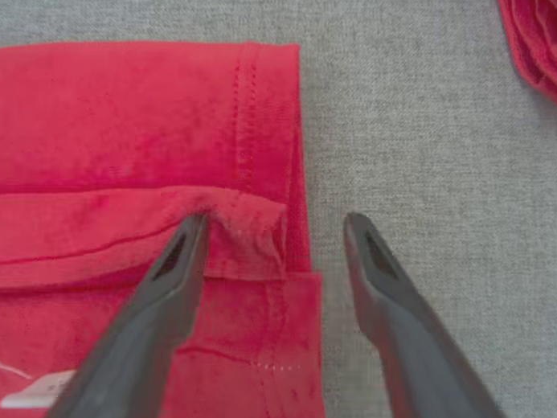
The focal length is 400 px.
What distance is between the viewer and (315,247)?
0.125 metres

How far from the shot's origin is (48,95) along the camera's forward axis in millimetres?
115

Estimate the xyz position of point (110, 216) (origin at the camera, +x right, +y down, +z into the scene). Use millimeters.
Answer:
(-51, 2, 121)

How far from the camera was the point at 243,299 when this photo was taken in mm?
119

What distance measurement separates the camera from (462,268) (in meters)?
0.126

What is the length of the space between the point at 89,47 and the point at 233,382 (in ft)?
0.365

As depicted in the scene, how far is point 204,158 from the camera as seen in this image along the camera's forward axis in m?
0.120

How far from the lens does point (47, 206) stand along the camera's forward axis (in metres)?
0.122

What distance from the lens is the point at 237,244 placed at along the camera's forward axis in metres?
0.113

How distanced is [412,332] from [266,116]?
7.2 centimetres

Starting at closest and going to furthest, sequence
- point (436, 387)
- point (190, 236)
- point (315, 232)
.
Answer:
point (436, 387), point (190, 236), point (315, 232)

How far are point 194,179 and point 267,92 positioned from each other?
35 mm

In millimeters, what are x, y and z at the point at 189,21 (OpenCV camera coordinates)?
(-30, -62, 128)

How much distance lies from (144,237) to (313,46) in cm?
8.1

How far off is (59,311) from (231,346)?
5.4 centimetres

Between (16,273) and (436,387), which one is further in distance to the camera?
(16,273)

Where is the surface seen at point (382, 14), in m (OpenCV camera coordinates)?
(0.035, -0.065, 0.127)

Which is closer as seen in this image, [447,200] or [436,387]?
[436,387]

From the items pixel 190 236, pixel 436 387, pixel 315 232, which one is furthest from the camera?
pixel 315 232

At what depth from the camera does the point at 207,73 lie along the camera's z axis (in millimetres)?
117

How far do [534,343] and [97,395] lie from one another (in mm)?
127

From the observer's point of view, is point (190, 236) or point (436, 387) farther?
point (190, 236)

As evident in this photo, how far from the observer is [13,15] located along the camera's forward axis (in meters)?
0.129
